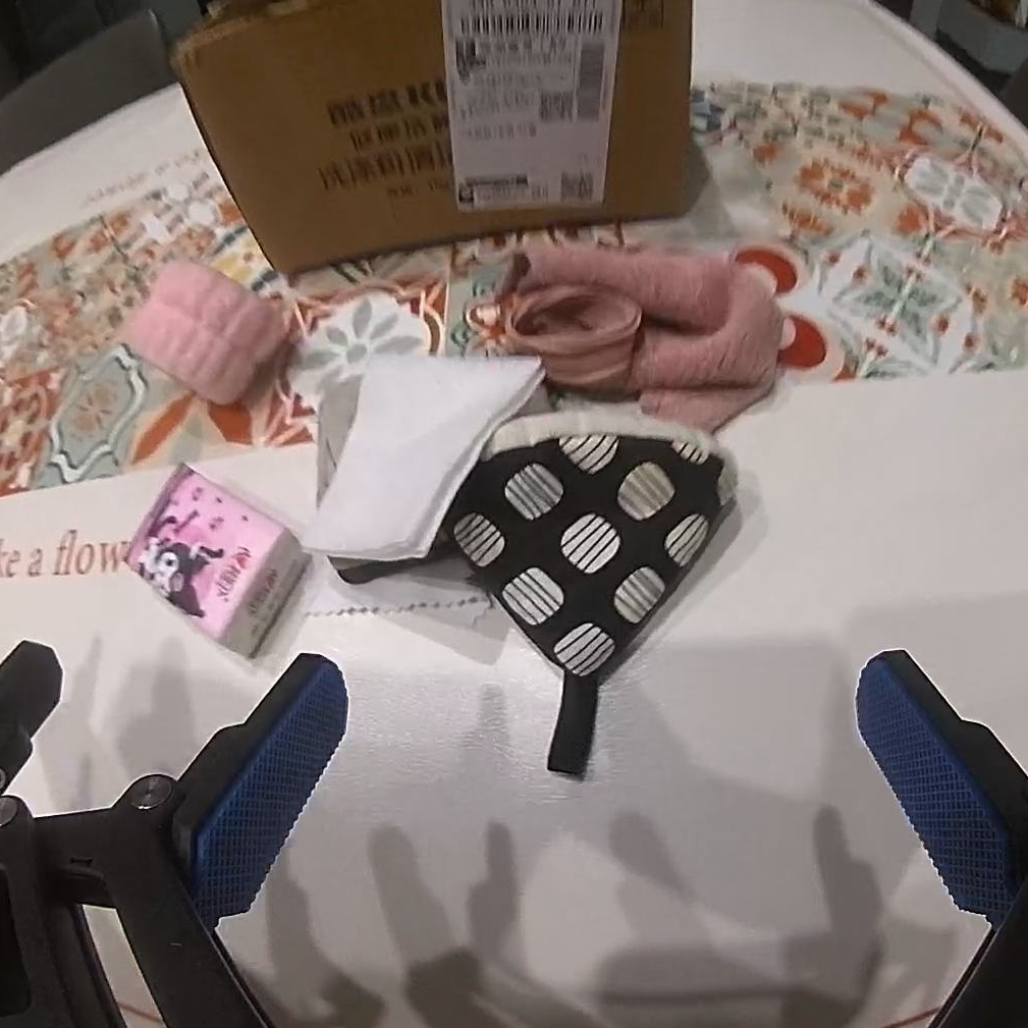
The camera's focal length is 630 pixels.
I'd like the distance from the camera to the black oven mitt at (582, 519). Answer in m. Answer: 0.198 m
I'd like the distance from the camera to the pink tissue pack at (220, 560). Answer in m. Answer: 0.203 m
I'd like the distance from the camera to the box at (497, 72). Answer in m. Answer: 0.230 m
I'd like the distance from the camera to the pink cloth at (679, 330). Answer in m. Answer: 0.253 m
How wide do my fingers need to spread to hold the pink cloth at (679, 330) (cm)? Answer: 6.0 cm
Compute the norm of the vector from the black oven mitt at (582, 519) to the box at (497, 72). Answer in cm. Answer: 19.5 cm
